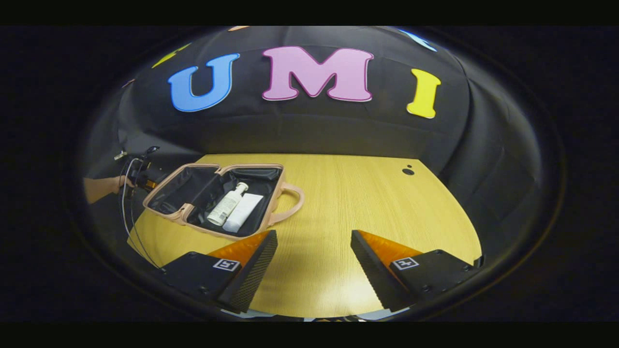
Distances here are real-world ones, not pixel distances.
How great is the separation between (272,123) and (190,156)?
514mm

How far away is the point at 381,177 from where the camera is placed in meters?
0.498

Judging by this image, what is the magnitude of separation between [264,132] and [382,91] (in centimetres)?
50.3

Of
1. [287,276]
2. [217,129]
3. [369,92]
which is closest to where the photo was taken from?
[287,276]

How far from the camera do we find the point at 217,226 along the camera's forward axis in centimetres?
30.9

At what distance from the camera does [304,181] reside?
0.475 m

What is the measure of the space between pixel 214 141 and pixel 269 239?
2.227 ft

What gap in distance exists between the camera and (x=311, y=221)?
340 millimetres

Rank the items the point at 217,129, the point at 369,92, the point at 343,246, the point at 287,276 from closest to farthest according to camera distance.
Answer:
the point at 287,276 → the point at 343,246 → the point at 369,92 → the point at 217,129

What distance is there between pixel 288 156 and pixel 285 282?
531mm

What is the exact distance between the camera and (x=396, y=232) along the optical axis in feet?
0.979

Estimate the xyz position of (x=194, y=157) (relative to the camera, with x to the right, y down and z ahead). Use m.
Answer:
(-0.636, -0.175, 0.590)

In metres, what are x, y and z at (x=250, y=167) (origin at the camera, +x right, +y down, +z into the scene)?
(-0.204, -0.071, 0.470)

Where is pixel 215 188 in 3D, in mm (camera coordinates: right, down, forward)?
(-305, 11, 402)

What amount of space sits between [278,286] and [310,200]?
270 mm

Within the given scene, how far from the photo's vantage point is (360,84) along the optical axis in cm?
35.3

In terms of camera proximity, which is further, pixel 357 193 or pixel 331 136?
pixel 331 136

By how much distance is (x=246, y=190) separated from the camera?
43.5 centimetres

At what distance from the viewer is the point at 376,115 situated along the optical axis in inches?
17.80

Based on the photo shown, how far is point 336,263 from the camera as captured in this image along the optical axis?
0.246 metres

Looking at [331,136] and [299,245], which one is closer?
[299,245]

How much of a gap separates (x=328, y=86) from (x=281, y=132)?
0.914 ft

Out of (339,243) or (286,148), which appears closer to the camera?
(339,243)
